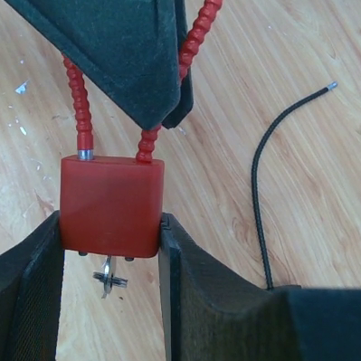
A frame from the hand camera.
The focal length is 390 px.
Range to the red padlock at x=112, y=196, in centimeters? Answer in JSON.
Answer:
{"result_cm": 12.3}
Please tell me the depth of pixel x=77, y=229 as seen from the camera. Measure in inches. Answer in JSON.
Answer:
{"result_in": 4.9}
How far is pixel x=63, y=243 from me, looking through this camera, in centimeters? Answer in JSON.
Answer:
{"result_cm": 12.4}
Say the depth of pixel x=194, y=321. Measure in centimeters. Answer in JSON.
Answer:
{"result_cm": 6.5}
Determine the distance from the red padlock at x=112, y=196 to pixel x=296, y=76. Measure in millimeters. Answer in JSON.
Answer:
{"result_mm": 365}
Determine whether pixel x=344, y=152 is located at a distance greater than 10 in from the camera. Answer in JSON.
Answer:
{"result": true}
